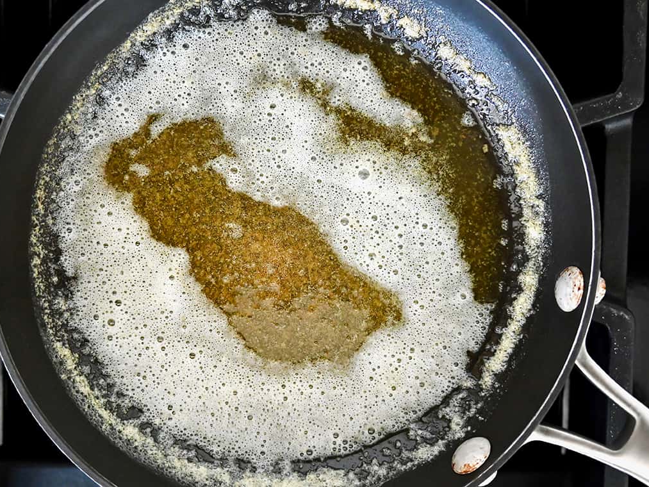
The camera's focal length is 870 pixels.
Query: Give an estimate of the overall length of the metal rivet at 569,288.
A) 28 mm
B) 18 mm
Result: B) 18 mm
